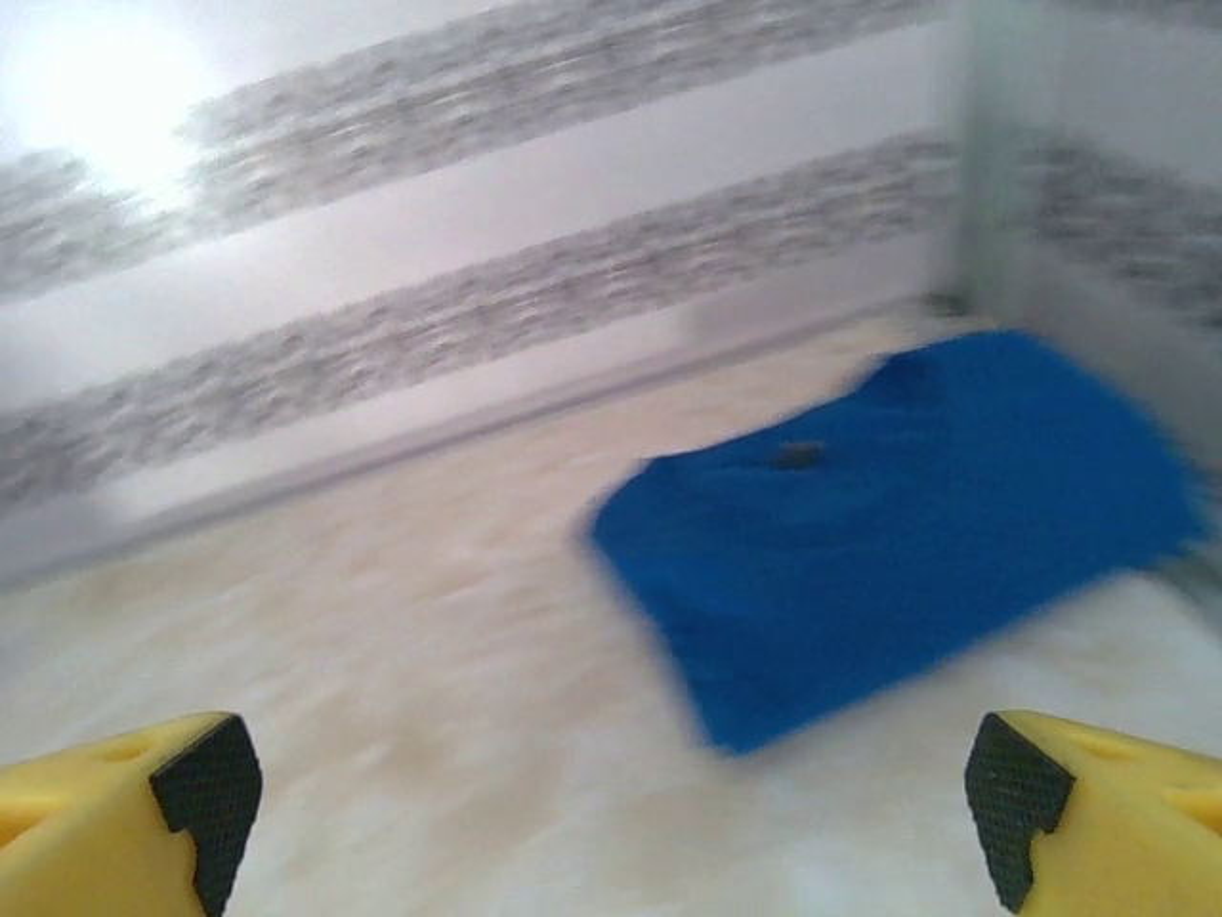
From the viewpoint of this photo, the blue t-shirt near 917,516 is 33.4 cm away.
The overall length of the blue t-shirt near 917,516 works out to 23.6 cm.
